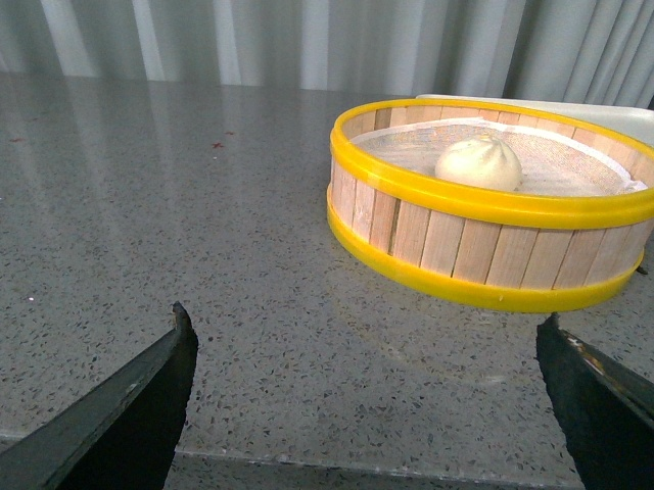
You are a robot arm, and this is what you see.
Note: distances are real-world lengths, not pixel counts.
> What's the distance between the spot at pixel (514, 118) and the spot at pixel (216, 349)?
328 mm
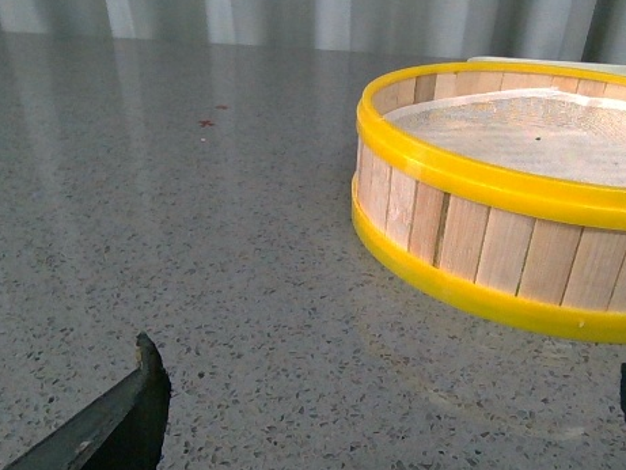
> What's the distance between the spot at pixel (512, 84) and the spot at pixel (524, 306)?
218 mm
